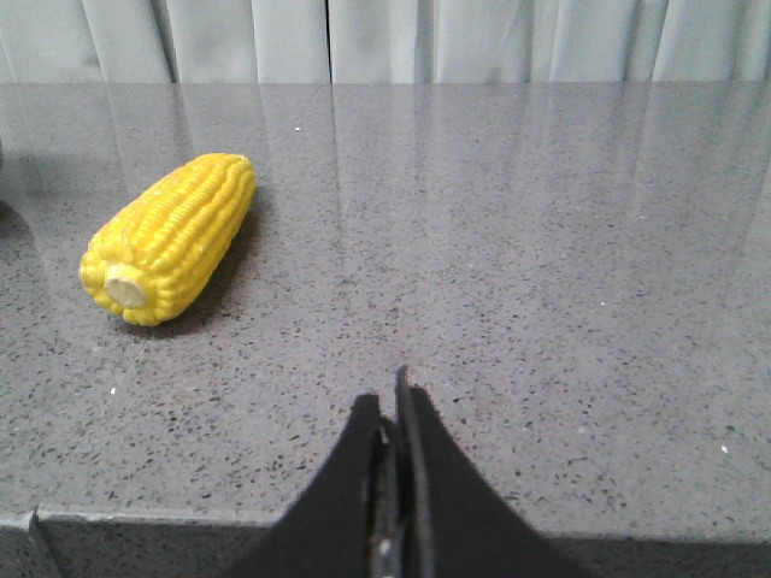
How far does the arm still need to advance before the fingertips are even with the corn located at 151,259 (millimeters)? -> 141 millimeters forward.
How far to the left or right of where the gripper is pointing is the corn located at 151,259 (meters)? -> About 0.102 meters to the left.
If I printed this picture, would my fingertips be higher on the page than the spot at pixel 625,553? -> Yes.
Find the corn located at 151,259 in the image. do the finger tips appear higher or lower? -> The finger tips are lower in the image.
